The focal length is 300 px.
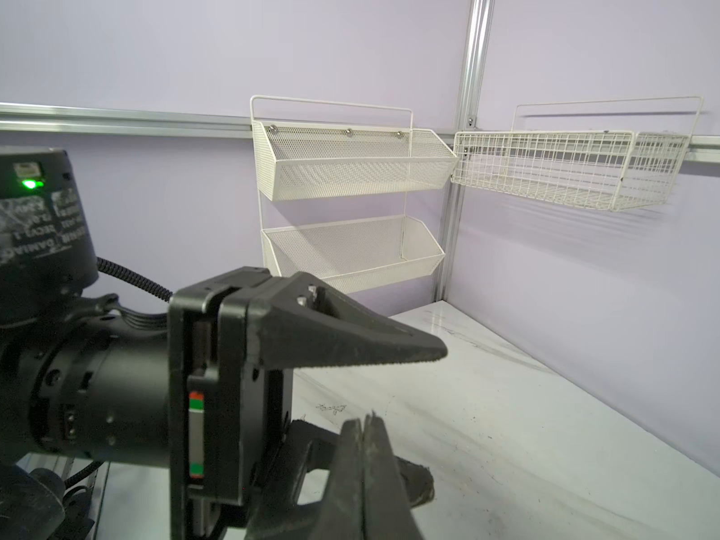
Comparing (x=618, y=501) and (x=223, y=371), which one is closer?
(x=223, y=371)

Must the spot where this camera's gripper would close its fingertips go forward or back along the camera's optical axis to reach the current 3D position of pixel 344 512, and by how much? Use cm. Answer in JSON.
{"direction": "back", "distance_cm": 3.3}

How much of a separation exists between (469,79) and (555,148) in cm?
25.7

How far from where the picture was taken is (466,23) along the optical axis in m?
0.631

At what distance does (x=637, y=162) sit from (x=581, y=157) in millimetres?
78

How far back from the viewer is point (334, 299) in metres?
0.147

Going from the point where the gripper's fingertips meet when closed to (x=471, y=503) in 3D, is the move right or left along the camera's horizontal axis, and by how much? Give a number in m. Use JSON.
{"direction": "right", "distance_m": 0.136}

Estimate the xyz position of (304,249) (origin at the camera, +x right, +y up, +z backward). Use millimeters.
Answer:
(-108, 37, -586)

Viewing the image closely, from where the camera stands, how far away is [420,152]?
0.599 m

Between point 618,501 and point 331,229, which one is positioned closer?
point 618,501

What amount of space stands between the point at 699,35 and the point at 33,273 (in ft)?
2.211

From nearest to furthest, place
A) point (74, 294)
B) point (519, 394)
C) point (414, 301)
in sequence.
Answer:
point (74, 294), point (519, 394), point (414, 301)

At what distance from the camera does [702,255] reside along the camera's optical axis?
41.4cm

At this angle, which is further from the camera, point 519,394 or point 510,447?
point 519,394

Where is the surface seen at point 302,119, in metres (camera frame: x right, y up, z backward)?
(-0.101, 0.246, -0.519)

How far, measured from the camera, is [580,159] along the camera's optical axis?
1.664ft

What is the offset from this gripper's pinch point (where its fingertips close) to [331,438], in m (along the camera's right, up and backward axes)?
(-0.014, -0.035, -0.067)

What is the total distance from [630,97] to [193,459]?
2.114 feet

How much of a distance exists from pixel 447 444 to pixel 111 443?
1.419ft

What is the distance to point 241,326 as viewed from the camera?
0.321ft

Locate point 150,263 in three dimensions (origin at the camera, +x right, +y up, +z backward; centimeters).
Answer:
(-33.6, 1.0, -48.5)

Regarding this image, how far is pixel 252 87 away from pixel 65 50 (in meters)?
0.221

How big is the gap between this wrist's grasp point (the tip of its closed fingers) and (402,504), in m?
0.034

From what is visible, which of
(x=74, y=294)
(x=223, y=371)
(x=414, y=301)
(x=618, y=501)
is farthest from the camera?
(x=414, y=301)

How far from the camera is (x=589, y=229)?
0.530 meters

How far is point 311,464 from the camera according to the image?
0.519ft

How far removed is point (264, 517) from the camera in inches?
4.63
